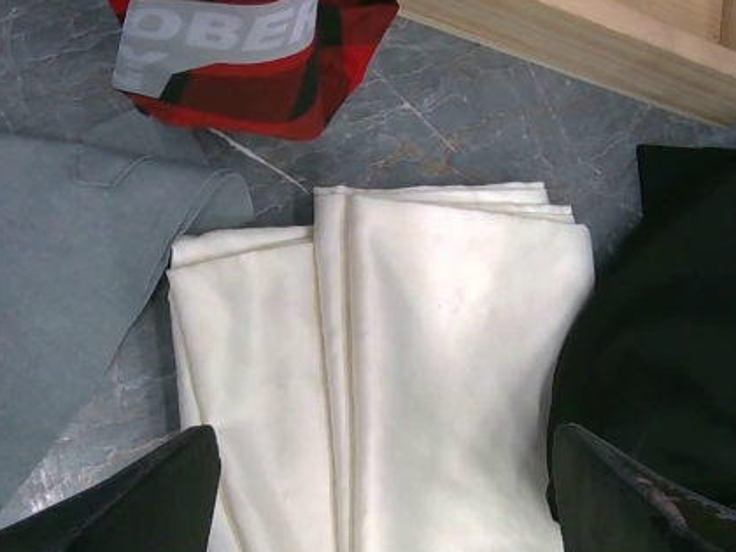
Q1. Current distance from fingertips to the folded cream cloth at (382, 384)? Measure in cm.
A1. 19 centimetres

